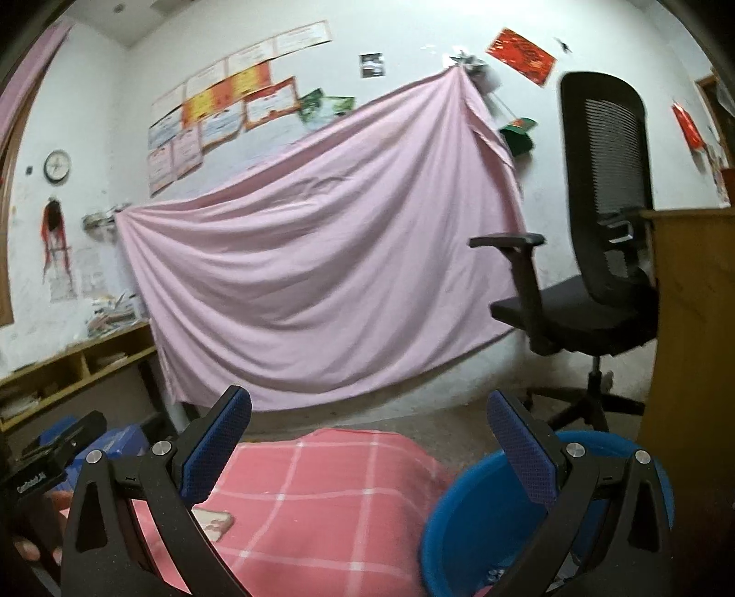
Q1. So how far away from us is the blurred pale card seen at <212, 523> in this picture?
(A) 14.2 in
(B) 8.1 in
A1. (B) 8.1 in

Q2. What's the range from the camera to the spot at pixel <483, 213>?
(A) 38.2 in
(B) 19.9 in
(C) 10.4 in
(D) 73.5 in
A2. (A) 38.2 in

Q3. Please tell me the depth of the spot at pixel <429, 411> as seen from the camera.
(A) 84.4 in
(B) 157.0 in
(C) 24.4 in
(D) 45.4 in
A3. (D) 45.4 in

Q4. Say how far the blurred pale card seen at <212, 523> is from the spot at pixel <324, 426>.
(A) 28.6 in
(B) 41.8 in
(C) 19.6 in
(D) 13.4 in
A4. (B) 41.8 in

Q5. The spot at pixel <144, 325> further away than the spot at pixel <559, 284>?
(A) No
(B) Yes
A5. (B) Yes

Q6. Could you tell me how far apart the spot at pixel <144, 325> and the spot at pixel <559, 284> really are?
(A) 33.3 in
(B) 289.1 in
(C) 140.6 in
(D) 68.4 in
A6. (D) 68.4 in

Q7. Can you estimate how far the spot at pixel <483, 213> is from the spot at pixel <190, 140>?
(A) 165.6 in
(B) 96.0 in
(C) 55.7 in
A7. (C) 55.7 in

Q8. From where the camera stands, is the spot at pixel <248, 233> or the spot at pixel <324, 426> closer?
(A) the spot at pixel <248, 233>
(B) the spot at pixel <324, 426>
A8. (A) the spot at pixel <248, 233>

